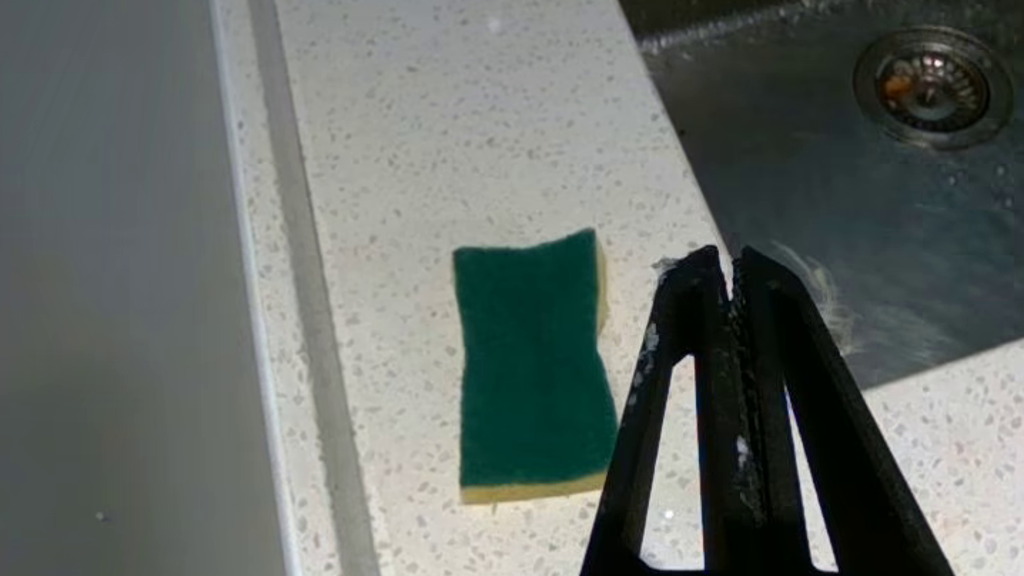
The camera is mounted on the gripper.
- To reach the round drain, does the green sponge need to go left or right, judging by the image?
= right
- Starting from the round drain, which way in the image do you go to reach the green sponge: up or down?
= down
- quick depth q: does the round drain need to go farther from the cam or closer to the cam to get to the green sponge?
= closer
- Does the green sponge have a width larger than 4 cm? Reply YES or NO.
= YES
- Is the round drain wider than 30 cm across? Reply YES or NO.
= NO
